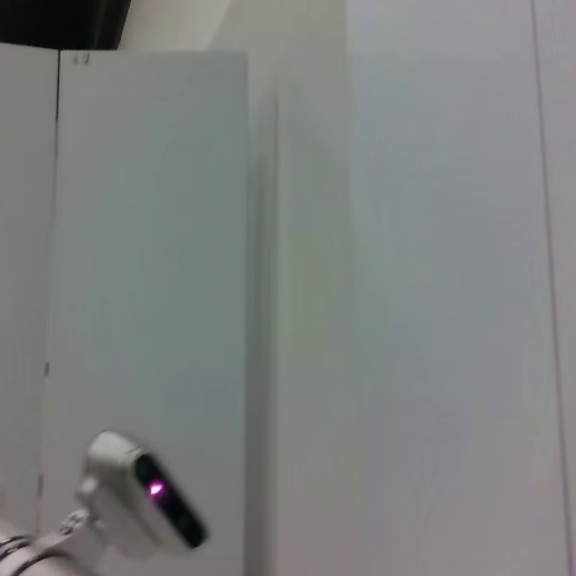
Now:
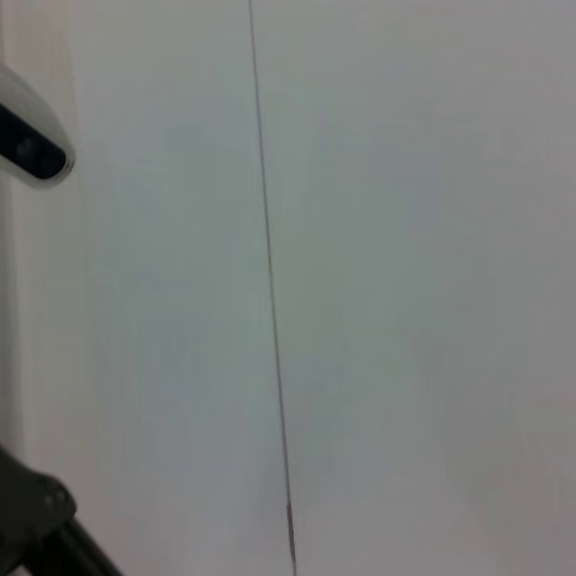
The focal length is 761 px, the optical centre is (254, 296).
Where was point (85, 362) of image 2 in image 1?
[347, 436]
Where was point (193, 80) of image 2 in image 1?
[477, 172]
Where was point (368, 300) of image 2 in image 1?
out of view
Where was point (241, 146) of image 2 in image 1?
[529, 235]
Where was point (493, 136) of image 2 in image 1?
out of view
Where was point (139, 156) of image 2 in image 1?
[415, 243]
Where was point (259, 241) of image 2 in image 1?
[547, 328]
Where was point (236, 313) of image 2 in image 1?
[519, 399]
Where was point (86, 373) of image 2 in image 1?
[348, 447]
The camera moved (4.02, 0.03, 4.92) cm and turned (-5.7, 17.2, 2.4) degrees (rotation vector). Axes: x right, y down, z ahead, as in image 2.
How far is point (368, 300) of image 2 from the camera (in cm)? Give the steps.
In image 1: out of view, so can't triangulate
Depth ≈ 52.2 cm
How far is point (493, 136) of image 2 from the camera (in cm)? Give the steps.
In image 1: out of view, so can't triangulate
Depth ≈ 43.1 cm
